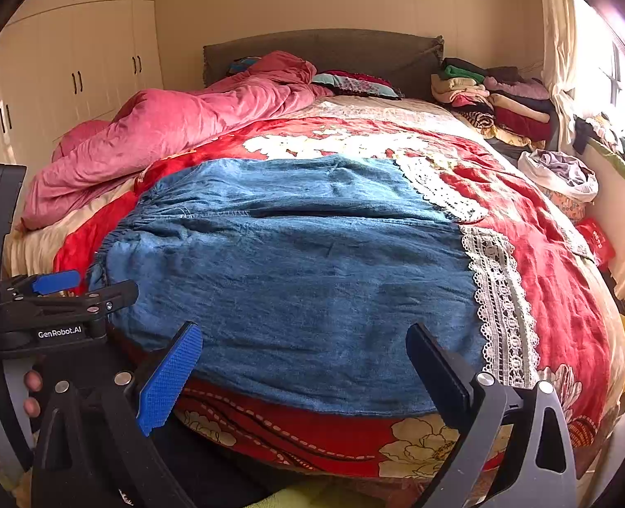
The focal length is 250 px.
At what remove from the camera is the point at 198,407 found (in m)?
0.187

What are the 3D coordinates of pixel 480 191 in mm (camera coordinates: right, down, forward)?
(274, -102, 337)

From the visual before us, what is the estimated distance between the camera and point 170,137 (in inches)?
20.30

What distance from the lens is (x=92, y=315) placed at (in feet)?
0.333

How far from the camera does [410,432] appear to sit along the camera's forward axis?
151 millimetres

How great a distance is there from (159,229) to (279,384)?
0.778ft

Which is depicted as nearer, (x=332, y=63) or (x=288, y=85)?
(x=288, y=85)

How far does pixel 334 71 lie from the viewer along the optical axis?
4.850 ft

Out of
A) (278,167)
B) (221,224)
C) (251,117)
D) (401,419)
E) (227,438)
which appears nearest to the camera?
(401,419)

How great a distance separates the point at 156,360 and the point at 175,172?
41.0 centimetres

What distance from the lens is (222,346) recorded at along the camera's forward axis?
7.28 inches

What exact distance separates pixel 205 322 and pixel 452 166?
48.1cm

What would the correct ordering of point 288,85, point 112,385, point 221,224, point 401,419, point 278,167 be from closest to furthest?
point 112,385, point 401,419, point 221,224, point 278,167, point 288,85

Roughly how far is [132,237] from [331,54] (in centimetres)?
212.0

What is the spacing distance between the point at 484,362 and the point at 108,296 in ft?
0.903

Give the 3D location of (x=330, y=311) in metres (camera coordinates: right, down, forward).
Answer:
(0.015, 0.046, 0.201)

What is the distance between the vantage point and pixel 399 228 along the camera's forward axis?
0.263m

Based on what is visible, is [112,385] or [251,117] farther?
[251,117]

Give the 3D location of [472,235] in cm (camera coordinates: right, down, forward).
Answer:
(18.7, -2.2, 25.2)

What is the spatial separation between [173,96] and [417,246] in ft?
2.227

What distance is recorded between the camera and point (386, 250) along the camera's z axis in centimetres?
24.0

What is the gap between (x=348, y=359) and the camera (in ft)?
0.575

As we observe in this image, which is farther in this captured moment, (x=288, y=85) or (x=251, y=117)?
(x=288, y=85)
